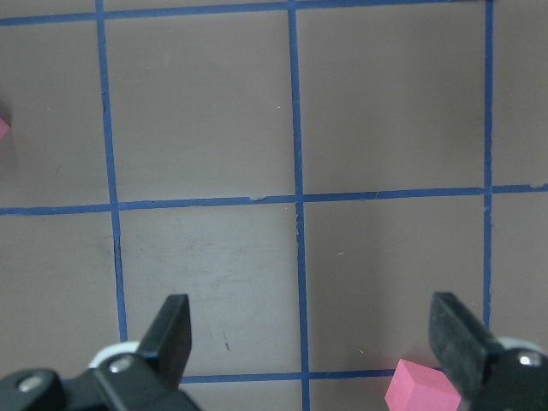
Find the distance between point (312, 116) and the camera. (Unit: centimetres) Roughly 49.6 cm.
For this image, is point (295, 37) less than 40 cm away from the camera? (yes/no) No.
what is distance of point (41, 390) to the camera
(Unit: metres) Close to 0.090 m.
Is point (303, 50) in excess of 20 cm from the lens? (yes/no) Yes.
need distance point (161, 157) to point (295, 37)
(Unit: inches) Roughly 8.8 in.
